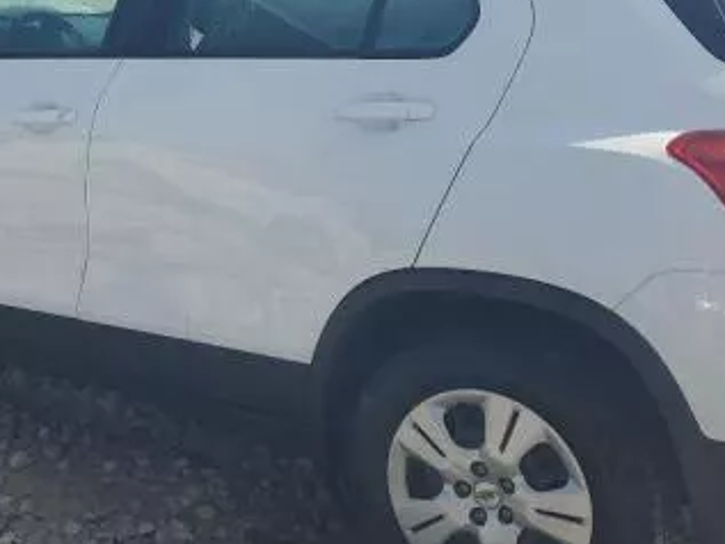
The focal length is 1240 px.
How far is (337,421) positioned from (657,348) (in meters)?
0.97

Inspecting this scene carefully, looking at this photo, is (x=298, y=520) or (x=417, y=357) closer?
(x=417, y=357)

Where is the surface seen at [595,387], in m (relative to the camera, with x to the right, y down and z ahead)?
(0.54, 0.26, 2.92)

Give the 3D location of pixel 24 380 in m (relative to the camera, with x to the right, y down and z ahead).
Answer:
(-1.26, 0.40, 4.58)

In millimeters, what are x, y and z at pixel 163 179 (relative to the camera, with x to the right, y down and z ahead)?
(-548, -255, 3379)

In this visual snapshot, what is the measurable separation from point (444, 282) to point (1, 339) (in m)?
1.64

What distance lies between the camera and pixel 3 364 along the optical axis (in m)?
4.68

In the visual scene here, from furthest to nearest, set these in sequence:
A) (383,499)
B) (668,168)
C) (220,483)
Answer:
(220,483) → (383,499) → (668,168)

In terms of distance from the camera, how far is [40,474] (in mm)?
3935

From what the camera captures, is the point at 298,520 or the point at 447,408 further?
the point at 298,520

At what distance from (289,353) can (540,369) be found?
71 centimetres

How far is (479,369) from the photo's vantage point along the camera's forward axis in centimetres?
298

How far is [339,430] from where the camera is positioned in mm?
3391

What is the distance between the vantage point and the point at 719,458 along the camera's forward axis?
9.24 feet

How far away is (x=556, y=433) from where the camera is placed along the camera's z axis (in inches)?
116

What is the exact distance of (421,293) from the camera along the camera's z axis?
10.1ft

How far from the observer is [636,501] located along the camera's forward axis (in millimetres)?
2927

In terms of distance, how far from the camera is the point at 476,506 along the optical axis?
3.10 metres

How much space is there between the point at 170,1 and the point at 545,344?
4.72 ft

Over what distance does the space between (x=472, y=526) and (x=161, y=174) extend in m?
1.24

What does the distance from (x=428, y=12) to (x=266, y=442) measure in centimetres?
165

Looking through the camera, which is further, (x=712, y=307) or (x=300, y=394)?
(x=300, y=394)

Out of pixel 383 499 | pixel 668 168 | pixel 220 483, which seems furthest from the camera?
pixel 220 483
